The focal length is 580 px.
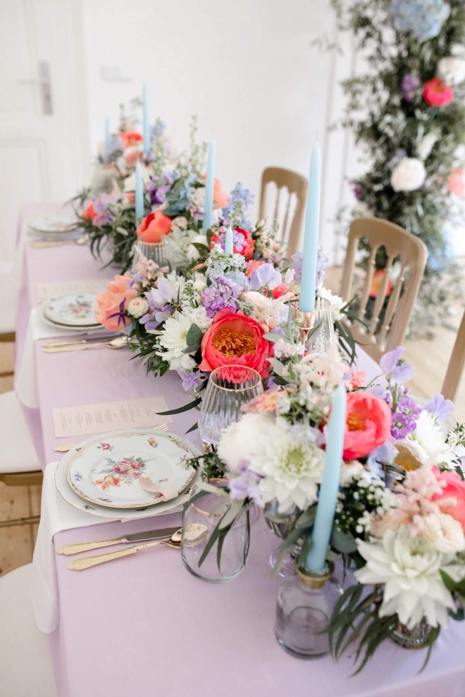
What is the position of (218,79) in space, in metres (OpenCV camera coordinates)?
(-0.09, -1.69, 3.65)

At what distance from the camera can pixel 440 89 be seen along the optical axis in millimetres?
2826

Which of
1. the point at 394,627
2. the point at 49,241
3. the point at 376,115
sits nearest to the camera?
the point at 394,627

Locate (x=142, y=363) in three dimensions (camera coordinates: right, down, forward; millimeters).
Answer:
(-176, 30, 1135)

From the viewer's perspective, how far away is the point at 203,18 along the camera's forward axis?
3.46 meters

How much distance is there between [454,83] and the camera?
2.89 metres

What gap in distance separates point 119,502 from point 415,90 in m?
2.72

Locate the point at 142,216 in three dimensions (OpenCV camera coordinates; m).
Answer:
(-0.25, -0.37, 1.64)

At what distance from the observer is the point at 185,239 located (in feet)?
4.68

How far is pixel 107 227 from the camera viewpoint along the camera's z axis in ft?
6.08

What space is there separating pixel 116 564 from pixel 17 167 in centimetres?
325

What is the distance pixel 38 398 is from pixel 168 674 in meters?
0.78

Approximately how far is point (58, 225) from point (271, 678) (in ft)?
6.65

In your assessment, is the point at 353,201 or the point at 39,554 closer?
the point at 39,554

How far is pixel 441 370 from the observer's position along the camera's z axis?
309cm

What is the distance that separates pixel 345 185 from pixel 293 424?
3.79m

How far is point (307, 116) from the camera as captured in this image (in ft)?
12.9

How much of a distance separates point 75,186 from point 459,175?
7.46 feet

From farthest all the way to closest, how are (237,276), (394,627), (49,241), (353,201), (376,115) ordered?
1. (353,201)
2. (376,115)
3. (49,241)
4. (237,276)
5. (394,627)

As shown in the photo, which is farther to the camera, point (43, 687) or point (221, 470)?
point (43, 687)

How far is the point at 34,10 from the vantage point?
3217mm

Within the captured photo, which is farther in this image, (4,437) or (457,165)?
(457,165)

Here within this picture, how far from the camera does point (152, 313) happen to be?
1216mm
